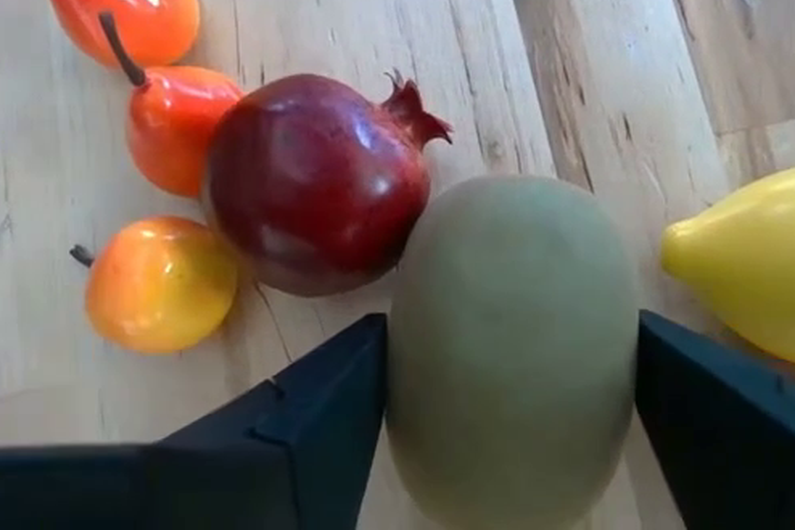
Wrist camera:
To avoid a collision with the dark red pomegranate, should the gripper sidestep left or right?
right
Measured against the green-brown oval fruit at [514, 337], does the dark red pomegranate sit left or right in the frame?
left
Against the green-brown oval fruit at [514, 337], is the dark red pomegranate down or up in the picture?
up
